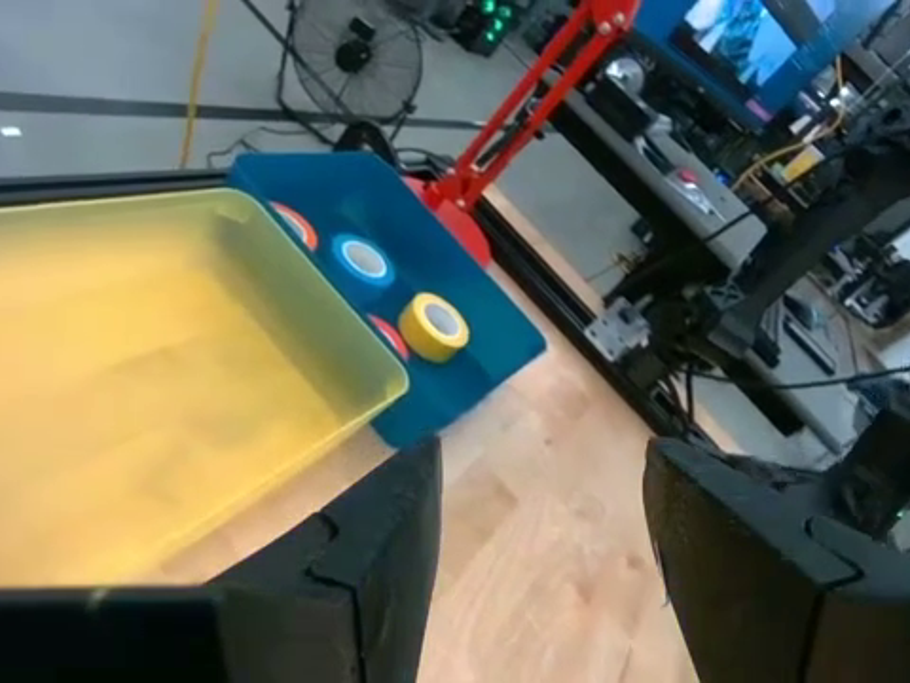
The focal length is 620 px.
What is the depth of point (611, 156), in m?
1.02
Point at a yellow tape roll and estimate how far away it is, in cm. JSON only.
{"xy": [433, 329], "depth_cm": 53.2}
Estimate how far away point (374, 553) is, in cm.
6.5
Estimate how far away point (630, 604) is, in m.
0.51
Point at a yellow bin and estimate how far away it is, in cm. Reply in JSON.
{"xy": [129, 363], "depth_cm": 36.0}
